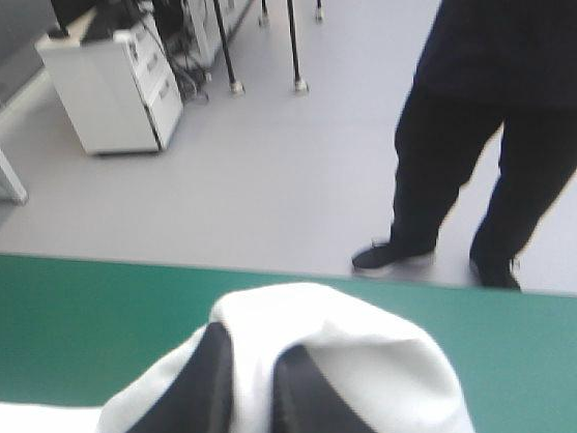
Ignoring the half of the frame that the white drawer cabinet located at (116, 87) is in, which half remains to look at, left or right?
right
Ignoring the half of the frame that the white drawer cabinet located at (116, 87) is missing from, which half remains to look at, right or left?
left
